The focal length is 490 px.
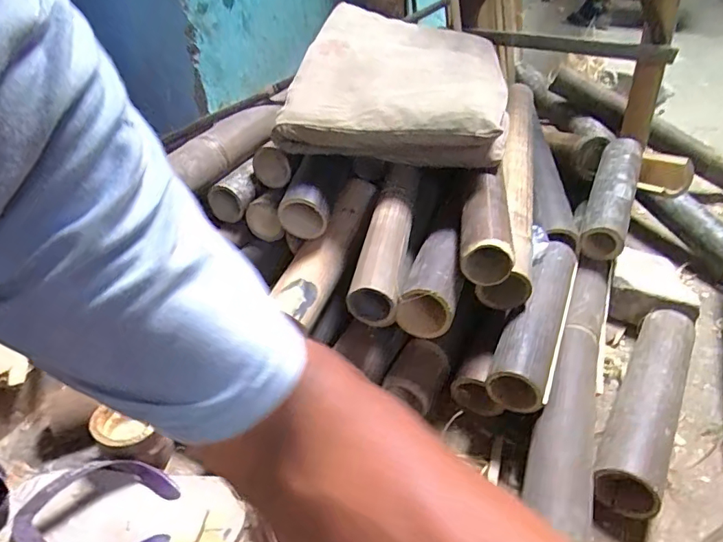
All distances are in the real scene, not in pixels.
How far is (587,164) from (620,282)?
0.293m

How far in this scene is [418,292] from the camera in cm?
50.7

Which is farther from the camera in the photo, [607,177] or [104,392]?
[607,177]

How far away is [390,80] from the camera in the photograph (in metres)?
0.652

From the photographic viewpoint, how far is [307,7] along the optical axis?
0.916 metres

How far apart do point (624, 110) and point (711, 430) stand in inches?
28.65

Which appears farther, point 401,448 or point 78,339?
point 401,448

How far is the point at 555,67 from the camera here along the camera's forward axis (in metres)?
1.090

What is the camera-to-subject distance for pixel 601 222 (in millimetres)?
689

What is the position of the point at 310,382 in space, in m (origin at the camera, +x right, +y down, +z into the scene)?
(-0.025, 0.055, 0.238)

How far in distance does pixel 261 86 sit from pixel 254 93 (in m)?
0.023

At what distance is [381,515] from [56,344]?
14.1 centimetres

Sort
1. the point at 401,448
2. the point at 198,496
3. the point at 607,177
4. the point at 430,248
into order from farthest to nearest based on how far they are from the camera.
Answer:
the point at 607,177 > the point at 430,248 > the point at 198,496 > the point at 401,448

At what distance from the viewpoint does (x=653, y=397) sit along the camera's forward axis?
1.797 ft

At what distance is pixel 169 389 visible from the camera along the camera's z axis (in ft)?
0.640

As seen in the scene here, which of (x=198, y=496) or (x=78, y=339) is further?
(x=198, y=496)

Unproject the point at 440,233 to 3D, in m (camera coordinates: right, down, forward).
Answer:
(0.099, -0.047, 0.605)

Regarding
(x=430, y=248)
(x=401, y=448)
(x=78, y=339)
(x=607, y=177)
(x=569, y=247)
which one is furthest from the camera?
(x=607, y=177)

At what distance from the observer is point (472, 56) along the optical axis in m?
0.735

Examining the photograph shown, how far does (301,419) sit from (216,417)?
0.039 metres

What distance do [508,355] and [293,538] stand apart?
354 mm

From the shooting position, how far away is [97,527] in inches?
19.28

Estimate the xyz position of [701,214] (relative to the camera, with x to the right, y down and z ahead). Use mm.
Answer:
(560, -92, 801)
